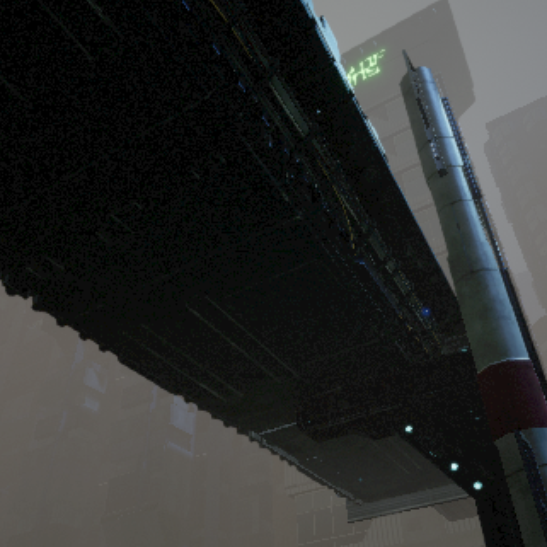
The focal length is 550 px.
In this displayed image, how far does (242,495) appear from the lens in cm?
4643

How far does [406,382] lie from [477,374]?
159 cm

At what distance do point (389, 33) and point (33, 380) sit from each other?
61.2m

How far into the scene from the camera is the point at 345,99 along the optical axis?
673cm

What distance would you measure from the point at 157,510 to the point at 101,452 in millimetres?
14971

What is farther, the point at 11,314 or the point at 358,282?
the point at 11,314

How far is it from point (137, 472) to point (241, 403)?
132ft

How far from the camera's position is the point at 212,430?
48.9 meters

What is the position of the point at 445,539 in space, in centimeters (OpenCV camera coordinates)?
(1115, 1725, 3264)

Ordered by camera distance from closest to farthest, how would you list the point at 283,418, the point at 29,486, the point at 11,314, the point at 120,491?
the point at 283,418, the point at 120,491, the point at 29,486, the point at 11,314

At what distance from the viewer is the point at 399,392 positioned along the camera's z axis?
924 centimetres

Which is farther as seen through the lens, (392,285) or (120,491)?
(120,491)

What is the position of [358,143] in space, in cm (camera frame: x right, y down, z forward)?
(109, -157, 702)

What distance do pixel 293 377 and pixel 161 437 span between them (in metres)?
40.6

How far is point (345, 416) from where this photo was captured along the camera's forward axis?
9565 mm

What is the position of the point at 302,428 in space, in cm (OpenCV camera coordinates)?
(55, 292, 984)

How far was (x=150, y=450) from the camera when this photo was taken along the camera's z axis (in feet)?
154

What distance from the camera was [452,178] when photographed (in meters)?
10.5

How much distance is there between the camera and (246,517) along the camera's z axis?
44.3m

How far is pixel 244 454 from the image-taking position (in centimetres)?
4892

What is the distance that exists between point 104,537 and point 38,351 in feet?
98.8

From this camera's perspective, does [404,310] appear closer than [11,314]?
Yes

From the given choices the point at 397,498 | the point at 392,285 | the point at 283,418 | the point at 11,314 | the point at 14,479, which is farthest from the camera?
the point at 11,314
